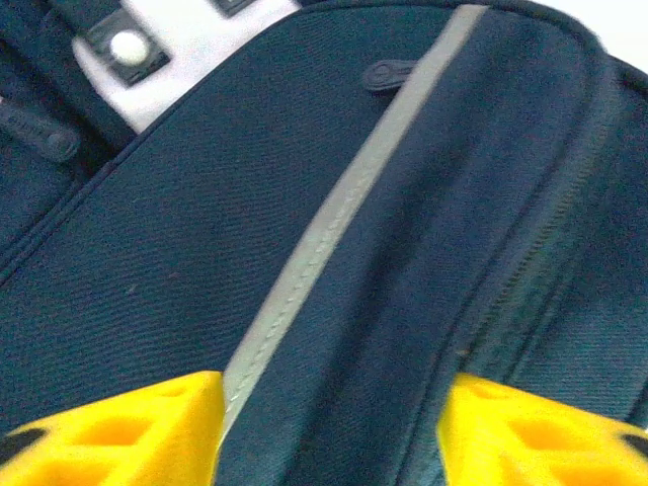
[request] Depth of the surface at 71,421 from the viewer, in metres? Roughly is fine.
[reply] 0.07 metres.
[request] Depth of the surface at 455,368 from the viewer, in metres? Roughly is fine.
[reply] 0.09 metres.
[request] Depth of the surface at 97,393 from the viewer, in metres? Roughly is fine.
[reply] 0.13 metres.
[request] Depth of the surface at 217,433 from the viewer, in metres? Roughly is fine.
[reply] 0.09 metres.
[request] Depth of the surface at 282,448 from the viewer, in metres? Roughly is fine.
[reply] 0.09 metres.
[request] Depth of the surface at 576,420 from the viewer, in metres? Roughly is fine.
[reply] 0.07 metres.
